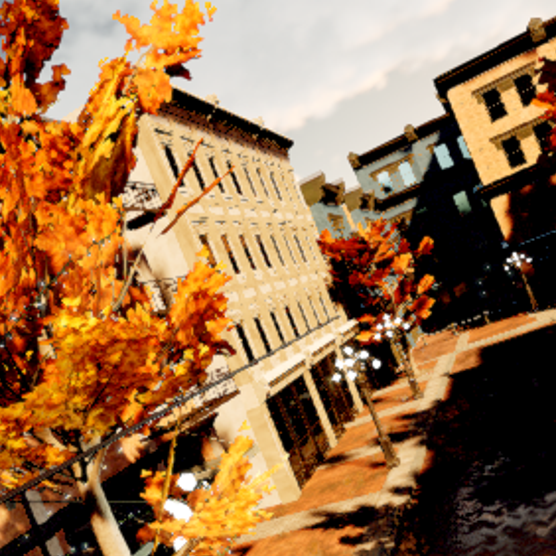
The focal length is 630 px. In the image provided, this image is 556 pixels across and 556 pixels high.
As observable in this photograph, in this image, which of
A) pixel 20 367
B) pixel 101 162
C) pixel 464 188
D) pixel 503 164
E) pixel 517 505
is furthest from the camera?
pixel 464 188

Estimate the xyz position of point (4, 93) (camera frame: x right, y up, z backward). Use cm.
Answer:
(-309, 205, -718)

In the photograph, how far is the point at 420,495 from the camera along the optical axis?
602 inches

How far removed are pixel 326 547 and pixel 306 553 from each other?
0.48m

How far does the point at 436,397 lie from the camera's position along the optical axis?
2482 centimetres

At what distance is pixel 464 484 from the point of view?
1501 cm

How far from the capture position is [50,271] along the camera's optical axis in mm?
6261

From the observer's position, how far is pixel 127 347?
557cm

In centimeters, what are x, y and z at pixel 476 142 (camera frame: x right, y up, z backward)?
(1174, 788, -3922)

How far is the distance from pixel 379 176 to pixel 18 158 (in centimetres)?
4906

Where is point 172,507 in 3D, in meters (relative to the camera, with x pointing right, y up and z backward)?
(-1.46, -3.19, -8.41)

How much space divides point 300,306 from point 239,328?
6.77m

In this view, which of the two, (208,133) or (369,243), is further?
(369,243)

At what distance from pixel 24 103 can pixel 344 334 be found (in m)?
23.5

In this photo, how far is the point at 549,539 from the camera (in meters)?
10.9

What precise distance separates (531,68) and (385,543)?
3299 centimetres

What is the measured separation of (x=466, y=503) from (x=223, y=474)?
8683 mm

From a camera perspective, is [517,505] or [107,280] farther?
[517,505]

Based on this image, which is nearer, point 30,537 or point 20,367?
point 20,367

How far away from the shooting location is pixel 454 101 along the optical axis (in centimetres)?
3947

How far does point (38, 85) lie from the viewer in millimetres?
7179

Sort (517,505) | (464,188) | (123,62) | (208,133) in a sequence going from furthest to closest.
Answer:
(464,188) > (208,133) > (517,505) > (123,62)

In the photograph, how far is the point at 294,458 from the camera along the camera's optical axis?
19764 mm
